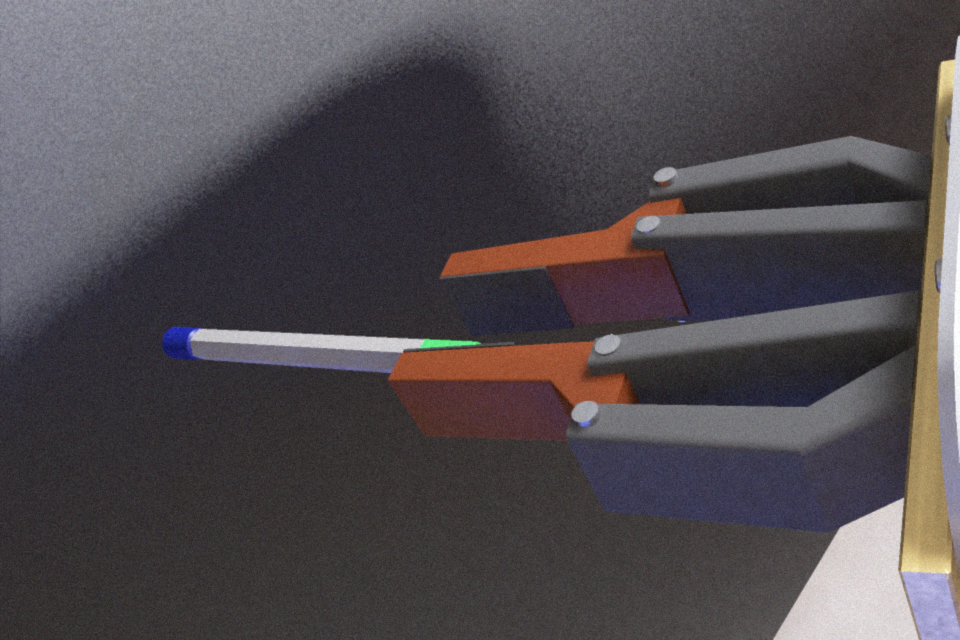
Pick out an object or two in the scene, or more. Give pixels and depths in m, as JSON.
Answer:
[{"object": "pencil", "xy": [293, 348], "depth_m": 0.236}]

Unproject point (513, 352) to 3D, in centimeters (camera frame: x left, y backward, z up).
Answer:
(-0.6, -19.5, -0.6)

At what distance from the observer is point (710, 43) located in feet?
1.370

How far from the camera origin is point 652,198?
21.1 centimetres

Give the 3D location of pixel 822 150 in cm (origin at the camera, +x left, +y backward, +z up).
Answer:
(-6.3, -19.8, 3.1)

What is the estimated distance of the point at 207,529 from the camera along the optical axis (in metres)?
0.382

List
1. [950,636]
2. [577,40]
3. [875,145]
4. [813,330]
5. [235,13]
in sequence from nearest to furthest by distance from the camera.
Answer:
[950,636] < [813,330] < [875,145] < [235,13] < [577,40]

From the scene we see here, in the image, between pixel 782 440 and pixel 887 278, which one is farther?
pixel 887 278

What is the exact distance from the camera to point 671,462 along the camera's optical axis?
0.164 m

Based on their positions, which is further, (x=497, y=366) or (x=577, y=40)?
(x=577, y=40)

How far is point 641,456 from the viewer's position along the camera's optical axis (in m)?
0.166

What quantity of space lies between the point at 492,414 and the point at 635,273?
3.8 centimetres

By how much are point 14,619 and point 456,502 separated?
21.5cm

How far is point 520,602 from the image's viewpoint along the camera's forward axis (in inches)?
25.41

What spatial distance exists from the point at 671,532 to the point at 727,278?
0.605 m

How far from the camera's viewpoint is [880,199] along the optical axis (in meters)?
0.191

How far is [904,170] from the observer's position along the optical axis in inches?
7.25

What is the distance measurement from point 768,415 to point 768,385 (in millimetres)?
17
